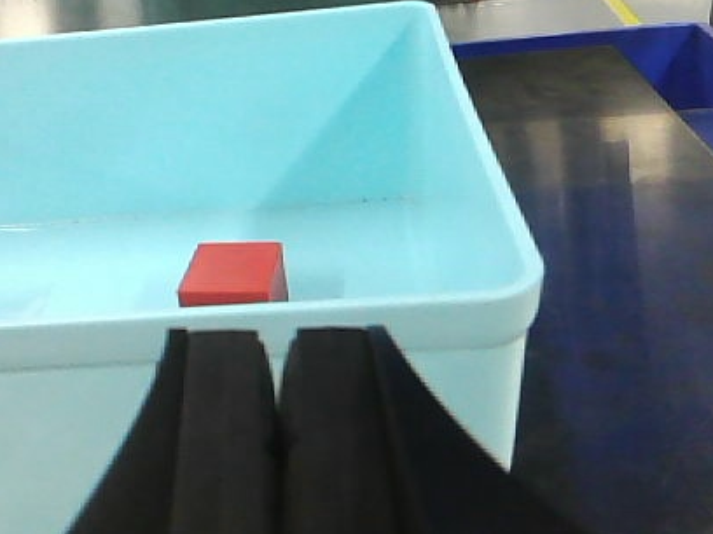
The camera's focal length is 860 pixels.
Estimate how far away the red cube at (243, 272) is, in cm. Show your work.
Physical size ≈ 3.8 cm
Edges: (185, 275), (284, 270)
Apparent size = √((284 - 185)² + (275 - 270)²) = 99 px
Depth = focal length × physical size / apparent size = 860 × 3.8 / 99 = 33.0 cm
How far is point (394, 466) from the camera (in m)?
0.084
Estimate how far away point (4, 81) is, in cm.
42.3
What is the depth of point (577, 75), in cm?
55.3
